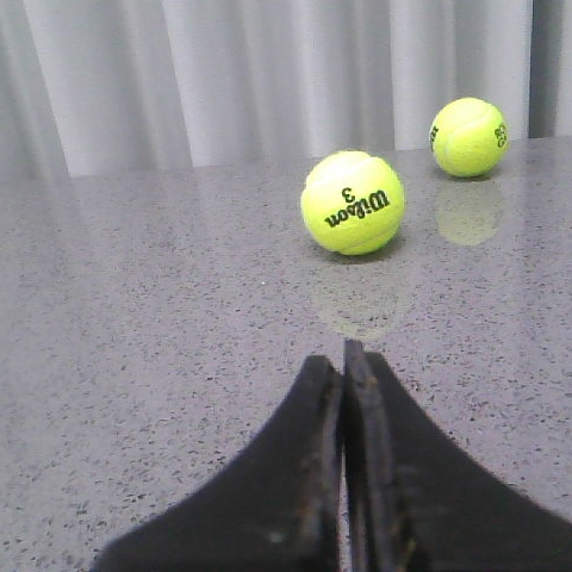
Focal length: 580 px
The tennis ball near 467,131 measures 6.6 cm across.
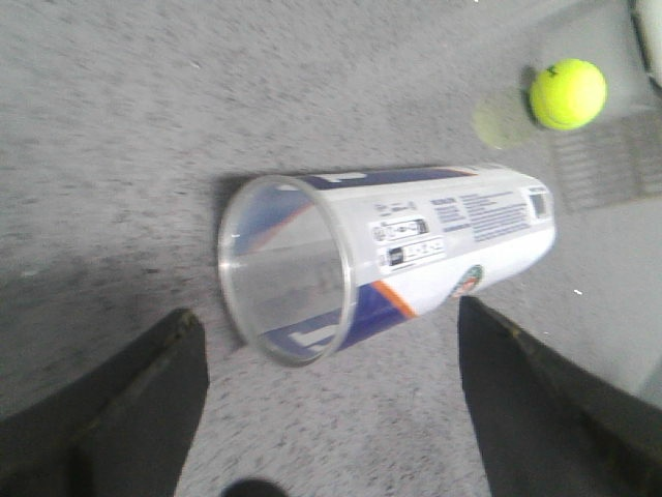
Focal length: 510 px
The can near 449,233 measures 6.5 cm across.
